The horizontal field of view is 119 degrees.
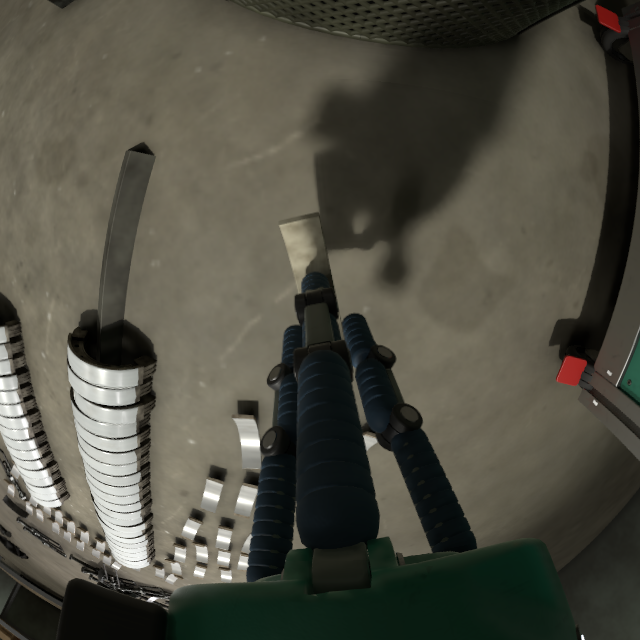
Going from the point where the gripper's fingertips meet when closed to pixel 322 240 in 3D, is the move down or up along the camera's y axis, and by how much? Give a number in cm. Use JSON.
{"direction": "up", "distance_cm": 4.8}

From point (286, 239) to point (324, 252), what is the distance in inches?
0.93

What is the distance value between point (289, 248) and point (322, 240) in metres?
0.019

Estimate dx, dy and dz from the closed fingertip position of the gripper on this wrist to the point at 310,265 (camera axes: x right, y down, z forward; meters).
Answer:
(-0.008, -0.035, 0.002)

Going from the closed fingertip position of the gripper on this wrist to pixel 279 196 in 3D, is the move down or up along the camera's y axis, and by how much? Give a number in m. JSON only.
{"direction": "up", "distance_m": 0.102}

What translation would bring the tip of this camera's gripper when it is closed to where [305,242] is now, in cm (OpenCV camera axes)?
(-1.0, -4.7, -0.8)

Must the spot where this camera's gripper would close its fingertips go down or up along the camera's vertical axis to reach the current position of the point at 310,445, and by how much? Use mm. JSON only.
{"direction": "down", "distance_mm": 23}

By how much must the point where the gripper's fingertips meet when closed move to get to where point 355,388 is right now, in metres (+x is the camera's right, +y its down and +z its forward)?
(0.033, 0.064, 0.121)

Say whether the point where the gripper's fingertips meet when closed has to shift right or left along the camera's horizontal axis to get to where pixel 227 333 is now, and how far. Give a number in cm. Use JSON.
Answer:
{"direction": "left", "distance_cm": 8.7}

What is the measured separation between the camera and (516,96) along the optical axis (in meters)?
0.195

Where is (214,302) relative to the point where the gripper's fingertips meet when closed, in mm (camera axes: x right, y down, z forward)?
(-96, -19, 86)

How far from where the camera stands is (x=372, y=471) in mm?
342

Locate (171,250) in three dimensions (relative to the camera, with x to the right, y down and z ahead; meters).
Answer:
(-0.130, -0.061, 0.244)

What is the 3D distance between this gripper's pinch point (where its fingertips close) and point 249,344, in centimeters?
12.3

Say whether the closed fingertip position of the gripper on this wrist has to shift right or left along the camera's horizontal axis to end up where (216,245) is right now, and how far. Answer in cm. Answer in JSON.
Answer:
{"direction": "left", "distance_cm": 8.9}

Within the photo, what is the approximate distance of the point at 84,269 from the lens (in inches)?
9.63

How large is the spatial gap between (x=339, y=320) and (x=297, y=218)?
0.066m

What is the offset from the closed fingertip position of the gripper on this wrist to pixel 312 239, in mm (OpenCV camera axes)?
(-6, -48, -8)

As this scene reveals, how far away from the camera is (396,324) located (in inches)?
10.77

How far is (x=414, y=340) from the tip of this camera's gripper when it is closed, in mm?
137
